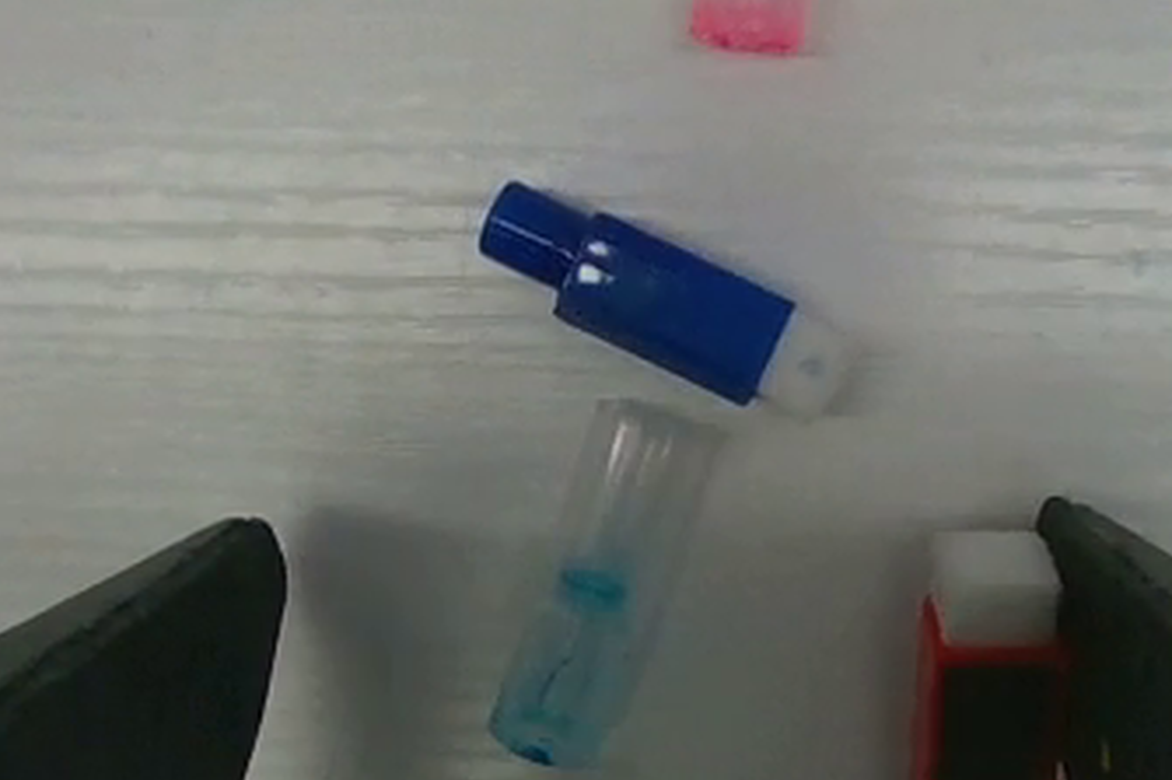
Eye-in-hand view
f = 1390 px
Can u tell how long the blue pen at <634, 288> is
Report lengths in centimeters. No need to be exact. Digits only.

4

The blue pen at <634, 288> — how wide is it in reality (centimeters)? No need to be exact. Digits only.

1

